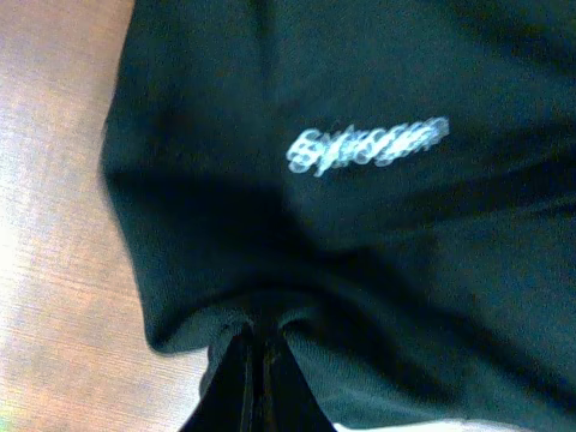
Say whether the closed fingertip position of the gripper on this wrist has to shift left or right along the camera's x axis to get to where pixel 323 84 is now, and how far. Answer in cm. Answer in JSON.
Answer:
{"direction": "right", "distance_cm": 1.9}

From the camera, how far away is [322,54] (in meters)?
0.131

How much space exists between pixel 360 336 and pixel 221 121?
10.3 centimetres

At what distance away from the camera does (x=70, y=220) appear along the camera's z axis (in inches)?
5.66

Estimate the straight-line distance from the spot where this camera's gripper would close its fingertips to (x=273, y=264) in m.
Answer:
0.058

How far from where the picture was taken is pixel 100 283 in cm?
15.4

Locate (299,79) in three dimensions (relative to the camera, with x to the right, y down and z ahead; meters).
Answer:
(0.004, -0.046, 0.133)

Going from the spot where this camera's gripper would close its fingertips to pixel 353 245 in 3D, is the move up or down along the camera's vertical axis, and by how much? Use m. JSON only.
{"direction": "up", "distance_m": 0.022}

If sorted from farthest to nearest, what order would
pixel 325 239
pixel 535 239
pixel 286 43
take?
pixel 535 239
pixel 325 239
pixel 286 43

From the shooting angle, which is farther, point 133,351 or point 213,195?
point 133,351

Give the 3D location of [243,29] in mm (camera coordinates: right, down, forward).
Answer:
(-15, -60, 125)

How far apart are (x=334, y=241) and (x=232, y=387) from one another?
0.098 meters

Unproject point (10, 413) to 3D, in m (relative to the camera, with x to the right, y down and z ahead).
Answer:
(-0.125, 0.089, 0.166)

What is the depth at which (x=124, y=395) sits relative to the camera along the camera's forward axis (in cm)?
17.3

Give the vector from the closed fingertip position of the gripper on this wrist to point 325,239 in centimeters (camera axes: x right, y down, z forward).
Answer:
(2.2, -2.5, 6.3)

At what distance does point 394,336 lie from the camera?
0.171 meters

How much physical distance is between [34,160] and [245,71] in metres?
0.083

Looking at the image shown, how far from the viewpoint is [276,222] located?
0.153 meters

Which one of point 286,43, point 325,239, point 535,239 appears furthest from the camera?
point 535,239

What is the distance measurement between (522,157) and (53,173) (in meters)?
0.184

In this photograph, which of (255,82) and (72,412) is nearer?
(255,82)

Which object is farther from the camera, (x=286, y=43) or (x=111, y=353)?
(x=111, y=353)

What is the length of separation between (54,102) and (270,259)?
96mm

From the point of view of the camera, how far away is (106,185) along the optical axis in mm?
135

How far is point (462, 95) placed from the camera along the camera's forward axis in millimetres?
144

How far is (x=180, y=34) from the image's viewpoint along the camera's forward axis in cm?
12.2

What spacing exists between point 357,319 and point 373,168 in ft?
0.206
